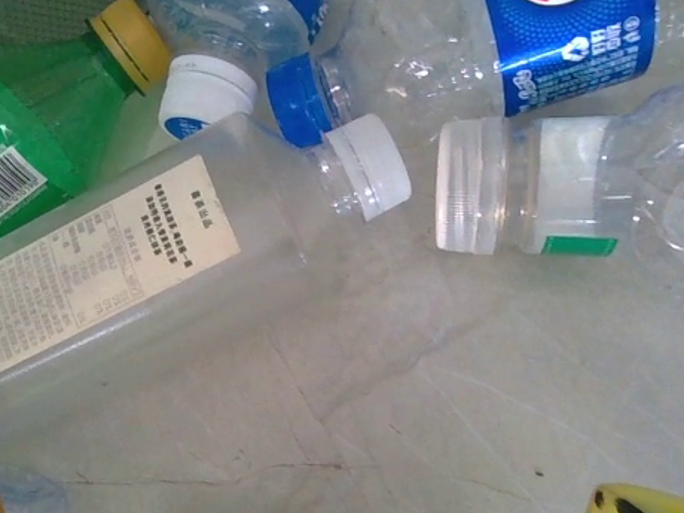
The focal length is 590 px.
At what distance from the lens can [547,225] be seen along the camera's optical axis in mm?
172

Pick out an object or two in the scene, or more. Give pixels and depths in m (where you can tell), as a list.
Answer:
- Pepsi bottle (515, 14): 0.172 m
- white-labelled clear bottle (98, 296)

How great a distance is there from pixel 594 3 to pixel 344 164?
0.079 metres

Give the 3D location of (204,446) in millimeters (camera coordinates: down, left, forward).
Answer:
(69, 50, 205)

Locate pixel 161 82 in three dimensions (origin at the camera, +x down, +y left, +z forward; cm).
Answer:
(-6.9, 7.1, 22.9)

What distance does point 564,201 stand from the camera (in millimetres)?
170

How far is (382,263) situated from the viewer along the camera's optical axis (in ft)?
0.703

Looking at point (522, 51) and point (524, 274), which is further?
point (524, 274)

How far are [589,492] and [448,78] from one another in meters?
0.135

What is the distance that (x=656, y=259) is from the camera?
0.166 m

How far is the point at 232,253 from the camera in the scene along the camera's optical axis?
162 mm

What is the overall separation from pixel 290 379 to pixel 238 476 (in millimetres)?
39

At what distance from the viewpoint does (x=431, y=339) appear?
20.5 centimetres

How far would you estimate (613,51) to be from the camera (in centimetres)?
17.8

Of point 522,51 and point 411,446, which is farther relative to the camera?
point 411,446

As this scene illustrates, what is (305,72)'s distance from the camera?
0.198m

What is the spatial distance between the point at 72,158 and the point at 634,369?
0.668 ft
